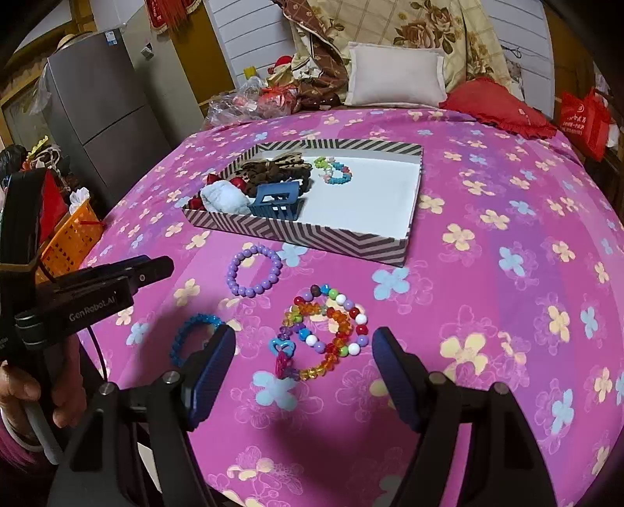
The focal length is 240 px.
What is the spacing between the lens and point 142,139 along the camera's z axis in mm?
1096

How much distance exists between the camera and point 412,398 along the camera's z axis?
6.6 cm

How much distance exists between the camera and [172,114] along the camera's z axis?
135.1cm

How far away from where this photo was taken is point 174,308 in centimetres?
25.9

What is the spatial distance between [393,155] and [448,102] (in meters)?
0.568

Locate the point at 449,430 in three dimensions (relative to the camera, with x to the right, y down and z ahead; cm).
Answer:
(4.2, 4.7, 4.6)

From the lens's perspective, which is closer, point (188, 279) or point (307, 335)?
point (307, 335)

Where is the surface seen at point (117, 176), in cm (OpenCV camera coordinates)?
(-107.1, -53.0, 101.0)

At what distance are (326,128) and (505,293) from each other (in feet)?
1.797

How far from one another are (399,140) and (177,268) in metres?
0.468

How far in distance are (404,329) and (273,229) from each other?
0.573 feet

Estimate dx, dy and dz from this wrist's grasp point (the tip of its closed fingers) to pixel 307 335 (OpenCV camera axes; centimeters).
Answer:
(0.4, 2.0, 6.2)

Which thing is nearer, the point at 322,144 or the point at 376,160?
the point at 376,160

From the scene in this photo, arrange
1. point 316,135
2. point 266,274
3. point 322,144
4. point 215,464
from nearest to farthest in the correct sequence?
point 215,464 → point 266,274 → point 322,144 → point 316,135

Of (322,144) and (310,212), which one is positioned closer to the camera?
(310,212)

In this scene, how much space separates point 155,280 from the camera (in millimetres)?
170

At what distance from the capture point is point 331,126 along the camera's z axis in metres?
0.528

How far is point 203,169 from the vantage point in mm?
554

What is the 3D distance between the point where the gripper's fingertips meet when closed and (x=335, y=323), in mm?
76

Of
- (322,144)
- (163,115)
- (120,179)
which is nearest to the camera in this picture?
(322,144)

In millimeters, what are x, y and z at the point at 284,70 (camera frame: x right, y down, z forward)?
(-77, -922, 834)

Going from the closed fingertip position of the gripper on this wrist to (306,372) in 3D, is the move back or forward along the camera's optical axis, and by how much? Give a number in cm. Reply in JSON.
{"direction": "forward", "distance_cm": 4.4}

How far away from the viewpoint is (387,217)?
267 mm

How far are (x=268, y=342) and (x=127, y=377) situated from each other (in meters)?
0.189

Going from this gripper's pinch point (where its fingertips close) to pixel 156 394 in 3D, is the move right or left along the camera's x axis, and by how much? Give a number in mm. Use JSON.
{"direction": "left", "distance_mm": 50}

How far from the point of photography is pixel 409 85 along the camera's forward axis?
631 mm

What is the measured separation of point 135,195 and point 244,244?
2.076 feet
